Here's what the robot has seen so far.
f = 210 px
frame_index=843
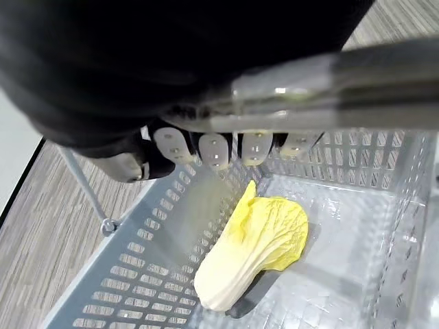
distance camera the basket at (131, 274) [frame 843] 20.7 cm
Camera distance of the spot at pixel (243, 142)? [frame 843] 8.5 cm
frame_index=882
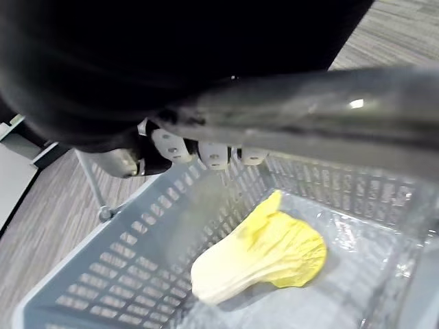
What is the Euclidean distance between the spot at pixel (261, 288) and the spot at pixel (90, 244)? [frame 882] 20.0 cm
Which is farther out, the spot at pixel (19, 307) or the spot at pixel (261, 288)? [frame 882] The spot at pixel (261, 288)
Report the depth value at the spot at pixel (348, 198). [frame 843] 28.0 cm
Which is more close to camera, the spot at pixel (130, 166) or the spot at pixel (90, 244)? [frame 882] The spot at pixel (130, 166)
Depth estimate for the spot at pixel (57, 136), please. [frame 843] 6.2 cm
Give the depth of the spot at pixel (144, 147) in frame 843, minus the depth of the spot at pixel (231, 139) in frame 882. 3.4 cm
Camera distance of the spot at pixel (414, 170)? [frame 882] 3.7 cm
